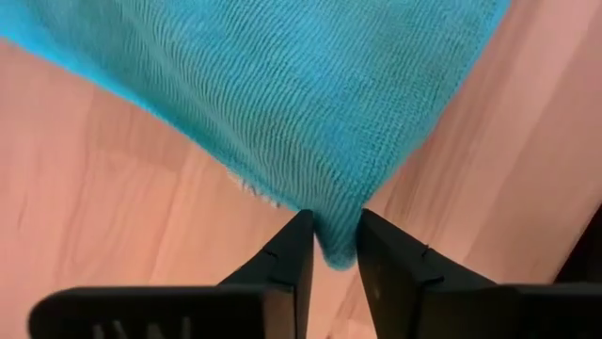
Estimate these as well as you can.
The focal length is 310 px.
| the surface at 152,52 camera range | 12 cm |
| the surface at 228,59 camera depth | 12 cm |
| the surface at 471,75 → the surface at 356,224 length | 9 cm |
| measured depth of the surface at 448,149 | 14 cm |
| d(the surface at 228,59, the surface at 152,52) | 3 cm |
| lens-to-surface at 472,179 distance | 14 cm |
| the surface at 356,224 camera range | 10 cm |
